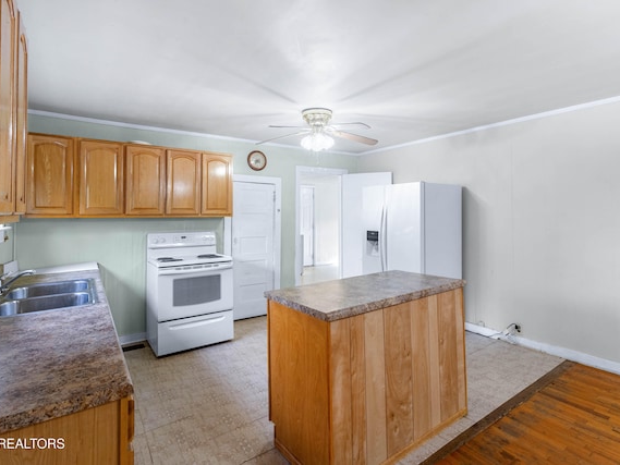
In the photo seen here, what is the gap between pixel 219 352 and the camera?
3.40 m

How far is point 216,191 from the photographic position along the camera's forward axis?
384cm

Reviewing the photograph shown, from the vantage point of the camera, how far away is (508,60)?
2178 millimetres

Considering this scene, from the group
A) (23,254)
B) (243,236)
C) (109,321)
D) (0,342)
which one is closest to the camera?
(0,342)

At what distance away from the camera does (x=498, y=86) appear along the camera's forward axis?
2.61 meters

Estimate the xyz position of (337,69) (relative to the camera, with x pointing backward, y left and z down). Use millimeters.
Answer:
(-2293, -188, -1116)

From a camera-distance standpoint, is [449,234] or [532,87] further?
[449,234]

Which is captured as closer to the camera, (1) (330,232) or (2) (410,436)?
(2) (410,436)

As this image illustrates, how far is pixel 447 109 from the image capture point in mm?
3147

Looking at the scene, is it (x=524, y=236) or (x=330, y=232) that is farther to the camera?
(x=330, y=232)

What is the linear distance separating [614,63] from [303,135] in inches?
113

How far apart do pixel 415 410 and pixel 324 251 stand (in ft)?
22.4

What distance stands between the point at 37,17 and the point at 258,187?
9.43 ft

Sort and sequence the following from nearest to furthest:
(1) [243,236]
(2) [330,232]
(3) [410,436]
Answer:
(3) [410,436]
(1) [243,236]
(2) [330,232]

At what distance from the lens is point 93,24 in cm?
182

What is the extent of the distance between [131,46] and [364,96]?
170 cm

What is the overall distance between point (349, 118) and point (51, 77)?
8.07ft

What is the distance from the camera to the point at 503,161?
3574mm

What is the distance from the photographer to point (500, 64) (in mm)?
2239

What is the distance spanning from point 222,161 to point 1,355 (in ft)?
9.67

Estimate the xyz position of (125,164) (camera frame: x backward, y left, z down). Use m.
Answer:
(-3.32, 1.80, -0.66)

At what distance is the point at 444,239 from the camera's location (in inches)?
146

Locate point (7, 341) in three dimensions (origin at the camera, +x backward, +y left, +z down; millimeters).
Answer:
(-1329, 1181, 426)
